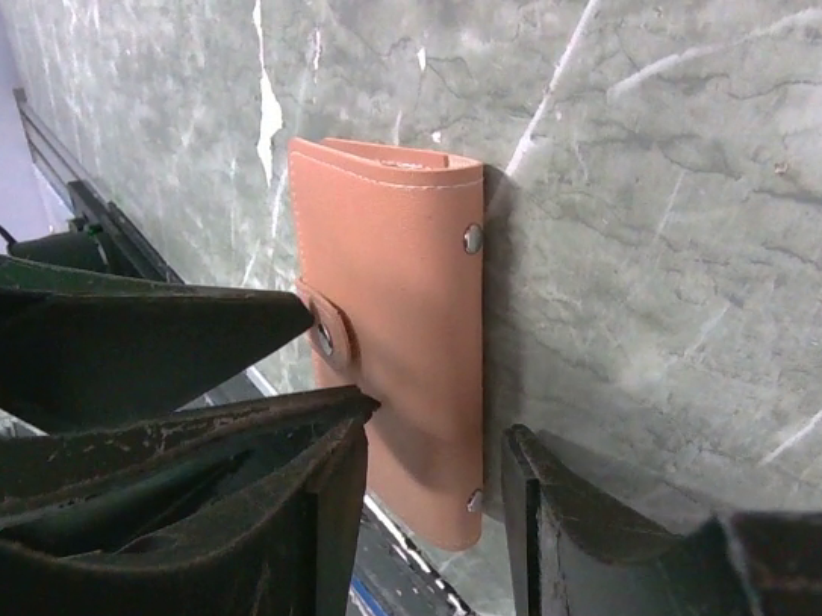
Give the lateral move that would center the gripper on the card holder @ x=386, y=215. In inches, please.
left by 0.5

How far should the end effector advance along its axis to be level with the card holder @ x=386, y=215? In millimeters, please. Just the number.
27

